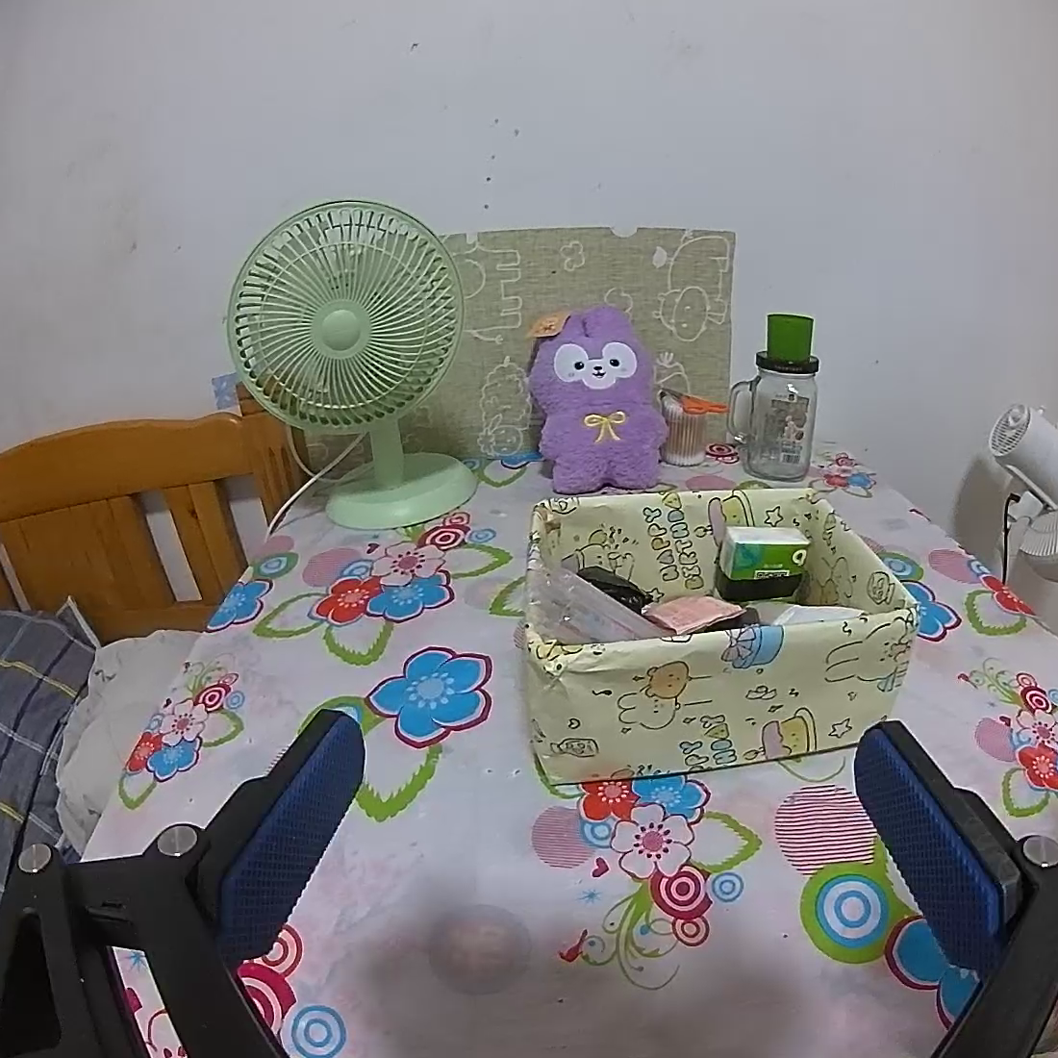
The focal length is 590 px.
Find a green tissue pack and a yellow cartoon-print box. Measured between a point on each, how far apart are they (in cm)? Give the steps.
Green tissue pack: at (763, 560), depth: about 37.2 cm
Yellow cartoon-print box: at (711, 692), depth: about 27.3 cm
Gap in the image plane: about 7.9 cm
Depth gap = 37.2 - 27.3 = 9.9 cm
Distance = sqrt(gap in the image plane^2 + depth gap^2) = sqrt(7.9^2 + 9.9^2) = 12.7 cm
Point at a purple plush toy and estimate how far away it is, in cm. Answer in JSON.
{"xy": [597, 414], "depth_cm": 61.5}
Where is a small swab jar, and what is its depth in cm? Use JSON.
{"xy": [686, 428], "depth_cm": 68.1}
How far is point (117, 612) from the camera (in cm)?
72.6
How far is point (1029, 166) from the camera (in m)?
0.615
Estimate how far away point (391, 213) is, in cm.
41.7
